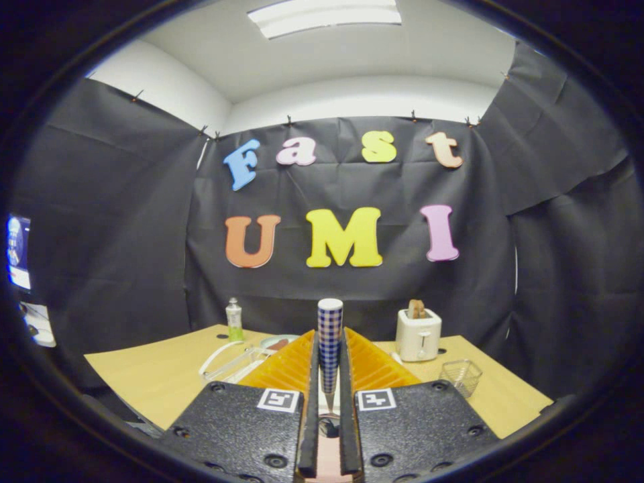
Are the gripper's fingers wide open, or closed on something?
Closed on an object
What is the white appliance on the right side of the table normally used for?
Toasting bread
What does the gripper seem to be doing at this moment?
Holding a blue-and-white checkered object
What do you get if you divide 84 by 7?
Dividing 84 by 7 gives 12.
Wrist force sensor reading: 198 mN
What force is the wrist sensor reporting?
198 mN
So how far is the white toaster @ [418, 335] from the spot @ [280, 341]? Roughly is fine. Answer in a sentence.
The spot @ [280, 341] lies at a distance from the white toaster @ [418, 335] of about 50 cm.
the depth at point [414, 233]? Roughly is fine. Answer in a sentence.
In camera coordinates, point [414, 233] has a depth of 92 cm.
